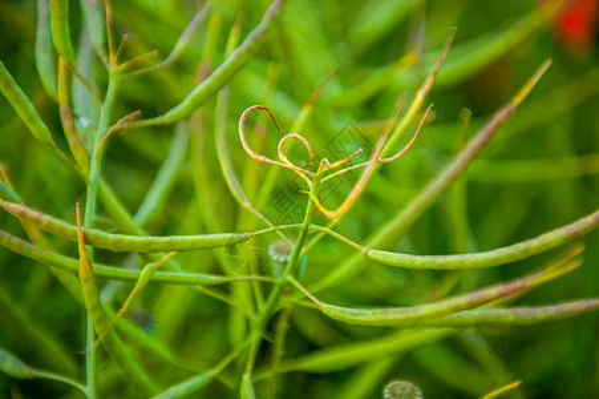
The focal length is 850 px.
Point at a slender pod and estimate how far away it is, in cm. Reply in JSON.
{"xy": [440, 305], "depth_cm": 21.2}
